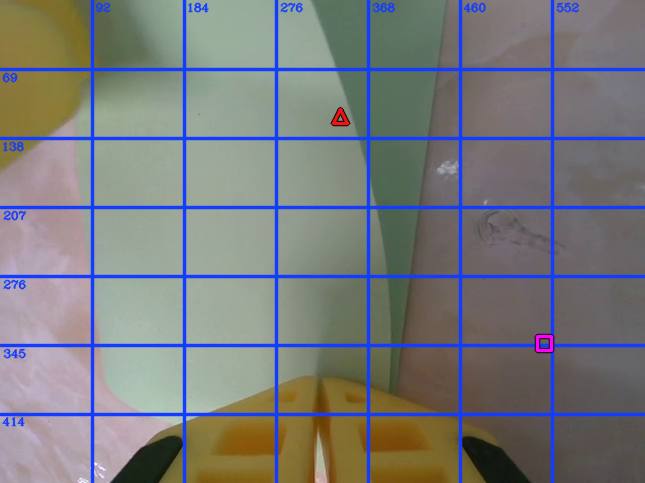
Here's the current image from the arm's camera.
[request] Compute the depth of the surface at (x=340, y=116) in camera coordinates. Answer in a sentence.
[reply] The camera is separated from the surface at (x=340, y=116) by 7.6 cm.
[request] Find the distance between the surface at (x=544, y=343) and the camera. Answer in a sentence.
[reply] The distance from the camera to the surface at (x=544, y=343) is 6.8 cm.
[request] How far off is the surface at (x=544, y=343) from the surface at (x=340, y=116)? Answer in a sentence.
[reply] The surface at (x=340, y=116) and the surface at (x=544, y=343) sit about 5.5 cm from each other.
